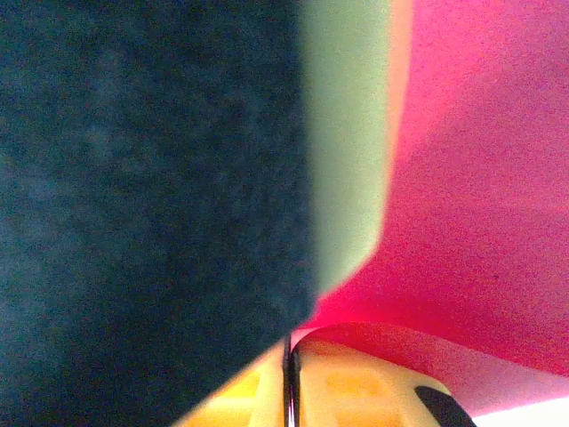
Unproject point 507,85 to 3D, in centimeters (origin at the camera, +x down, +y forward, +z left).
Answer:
(-2.3, 6.0, -3.9)

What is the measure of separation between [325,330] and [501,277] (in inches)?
1.52

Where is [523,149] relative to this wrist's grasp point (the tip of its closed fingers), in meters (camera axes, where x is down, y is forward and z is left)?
(-0.047, -0.031, -0.042)

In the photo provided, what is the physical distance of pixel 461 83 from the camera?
6.3cm

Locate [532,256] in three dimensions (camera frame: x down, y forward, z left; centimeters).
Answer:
(0.8, 6.8, -4.8)

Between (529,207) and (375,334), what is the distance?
38mm

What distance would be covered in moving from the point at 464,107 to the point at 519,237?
0.091 ft

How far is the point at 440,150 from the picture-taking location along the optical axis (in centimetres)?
7.0

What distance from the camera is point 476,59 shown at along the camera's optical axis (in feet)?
0.200

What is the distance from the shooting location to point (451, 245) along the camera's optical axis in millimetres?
75

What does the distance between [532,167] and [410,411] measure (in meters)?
0.048

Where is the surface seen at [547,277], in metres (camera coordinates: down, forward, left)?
(0.012, 0.068, -0.051)

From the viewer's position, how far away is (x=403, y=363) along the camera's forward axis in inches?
2.72

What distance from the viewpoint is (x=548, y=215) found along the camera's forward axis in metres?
0.064

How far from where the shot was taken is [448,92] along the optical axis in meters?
0.065

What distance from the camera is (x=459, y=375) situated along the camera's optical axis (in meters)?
0.066

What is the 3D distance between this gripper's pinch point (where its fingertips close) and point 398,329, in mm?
33

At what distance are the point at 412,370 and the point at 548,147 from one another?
0.156 ft

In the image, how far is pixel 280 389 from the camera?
0.201 feet

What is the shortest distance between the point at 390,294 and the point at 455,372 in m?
0.021
